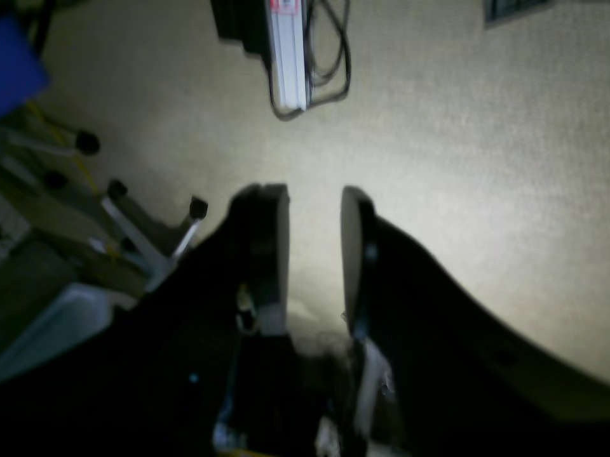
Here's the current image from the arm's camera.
Comparing pixel (546,96) and pixel (384,158), the smaller distance from the camera belongs to pixel (546,96).
